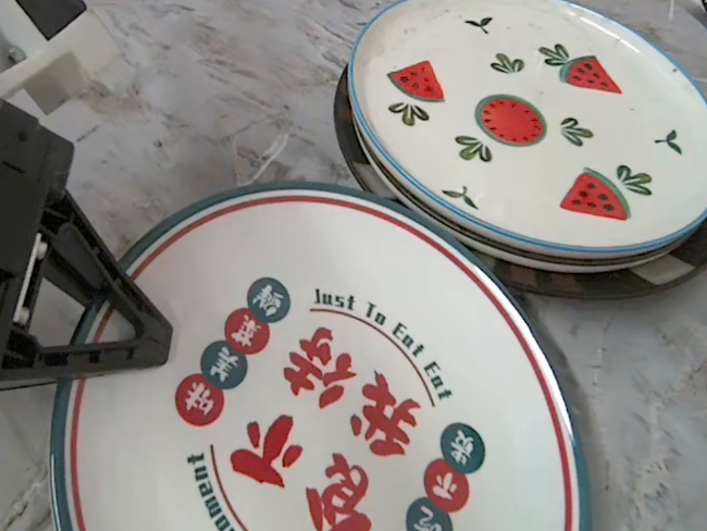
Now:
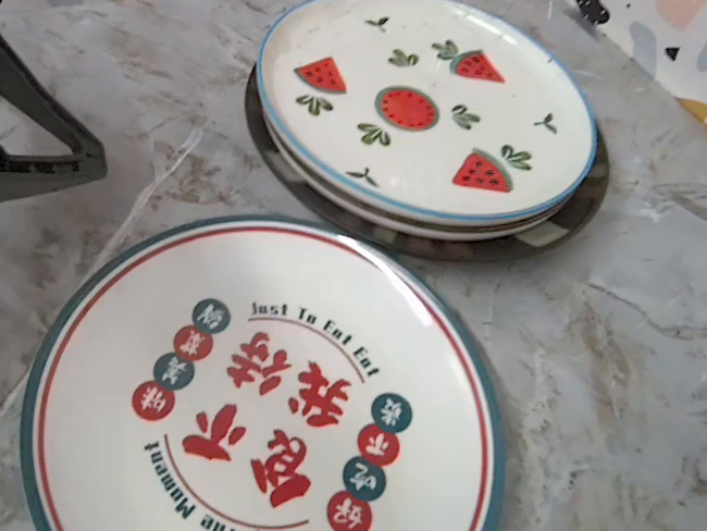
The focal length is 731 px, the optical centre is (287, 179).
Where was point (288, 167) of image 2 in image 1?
[378, 181]
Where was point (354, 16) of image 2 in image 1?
[453, 16]
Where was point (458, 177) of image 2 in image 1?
[567, 201]
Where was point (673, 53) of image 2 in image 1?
out of view
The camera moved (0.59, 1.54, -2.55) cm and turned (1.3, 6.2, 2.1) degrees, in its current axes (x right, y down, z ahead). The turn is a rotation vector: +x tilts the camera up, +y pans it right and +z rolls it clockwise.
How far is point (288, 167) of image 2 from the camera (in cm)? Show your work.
Match in image 1: (378, 181)
Lens distortion: small
With the camera's turn undone = (378, 181) rotated by (-1.3, -6.2, -2.1) degrees = (299, 196)
Disparity in y = 196 - 167 = 29 px
Pixels from centre = 196 - 179 = 17 px
Depth = (focal length * move down - pixels from centre * move ahead) / disparity = (731 * 1.54 - 17 * (-2.55)) / 29 = (1125.74 - (-43.35)) / 29 = 1169.09 / 29 = 40.3 cm
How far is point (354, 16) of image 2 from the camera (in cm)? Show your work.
Match in image 1: (453, 16)
Lens distortion: small, but non-square pixels can throw off triangulation
Depth by eye ≈ 50.5 cm
